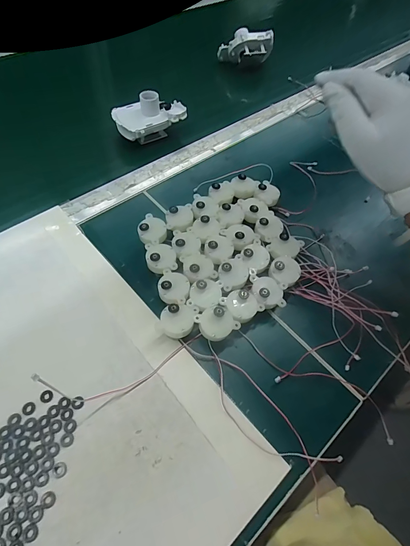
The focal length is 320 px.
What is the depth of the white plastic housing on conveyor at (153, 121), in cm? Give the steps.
Edge pixels: (122, 136), (180, 101)
Physical size ≈ 10.1 cm
Size in pixels = sqrt((180 - 122)^2 + (136 - 101)^2) = 68 px
Depth = focal length * physical size / size in pixels = 320 * 10.1 / 68 = 47.5 cm
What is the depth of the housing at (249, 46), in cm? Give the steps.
Edge pixels: (219, 46), (273, 46)
Physical size ≈ 10.2 cm
Size in pixels = 273 - 219 = 54 px
Depth = focal length * physical size / size in pixels = 320 * 10.2 / 54 = 60.4 cm
